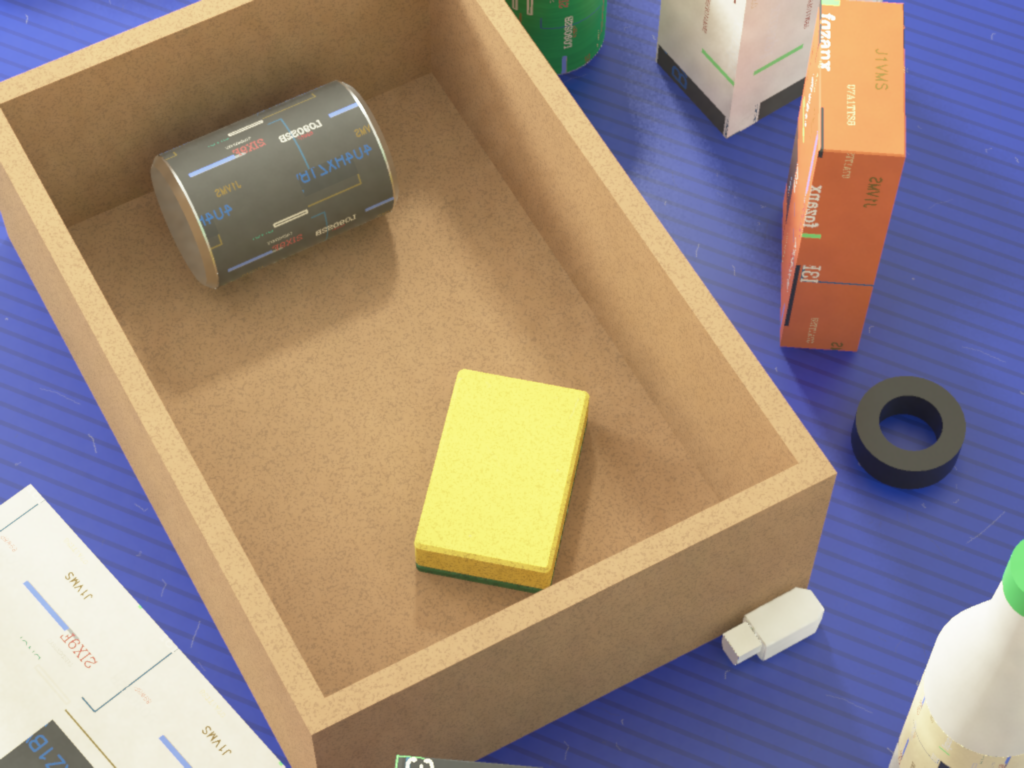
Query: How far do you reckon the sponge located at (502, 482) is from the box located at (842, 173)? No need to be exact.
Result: 0.2 meters
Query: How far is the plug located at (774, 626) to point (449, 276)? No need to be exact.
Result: 0.3 meters
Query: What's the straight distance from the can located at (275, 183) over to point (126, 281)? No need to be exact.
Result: 0.1 meters
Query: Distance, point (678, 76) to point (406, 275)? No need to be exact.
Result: 0.2 meters
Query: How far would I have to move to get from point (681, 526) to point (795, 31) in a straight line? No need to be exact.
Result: 0.3 meters
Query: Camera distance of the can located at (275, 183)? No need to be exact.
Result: 1.2 meters
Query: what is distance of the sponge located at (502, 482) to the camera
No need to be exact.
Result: 1.2 meters
